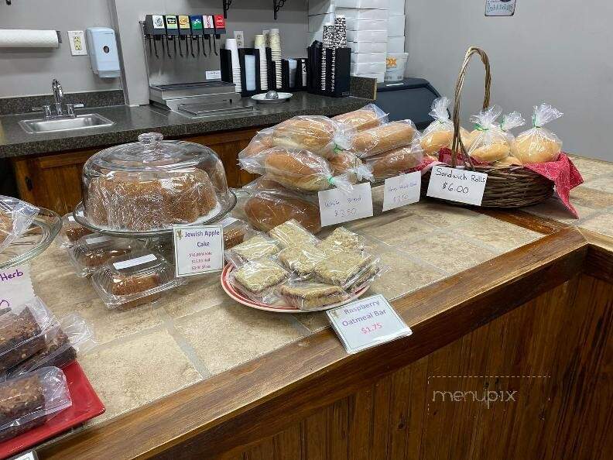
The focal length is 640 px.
- What would a ruler say the wicker basket located at (498,176) is, lengthwise (metres)?
= 0.37
- Sanity check: how long is the glass cake stand located at (159,231) really (metres)?
= 0.33
- Tell me the actual length of the glass cake dome. Measure in metres.
= 0.29
- What would the plastic clamshell container located at (135,279) measure tip to tip (metres)?
= 0.15
- The wicker basket located at (498,176) or the glass cake stand located at (159,231), farther from camera?
= wicker basket
